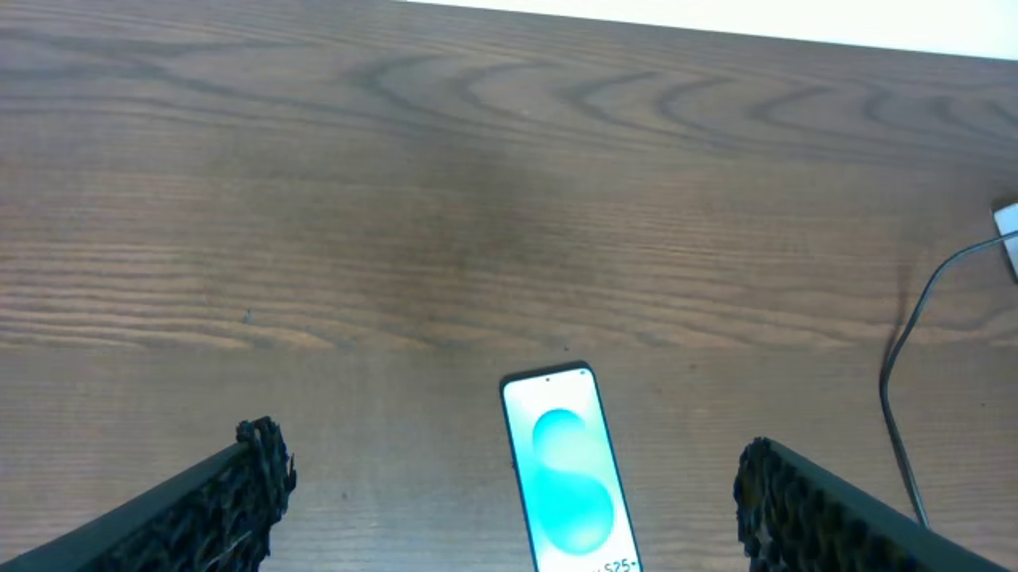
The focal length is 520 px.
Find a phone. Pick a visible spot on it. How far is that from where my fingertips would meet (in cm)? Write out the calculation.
Where the fingertips would meet: pixel (507, 468), depth ≈ 9.5 cm
Phone: pixel (560, 439), depth ≈ 38.6 cm
Ahead = object depth - fingertip depth = 38.6 - 9.5 = 29.1 cm
Right of the fingertips ≈ 3.6 cm
Down from the fingertips ≈ 8.1 cm
Total distance = √(ahead² + right² + down²) = √(29.1² + 3.6² + 8.1²) = 30.4 cm
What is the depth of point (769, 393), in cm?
43.2
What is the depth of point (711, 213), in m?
0.483
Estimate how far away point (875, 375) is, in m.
0.452
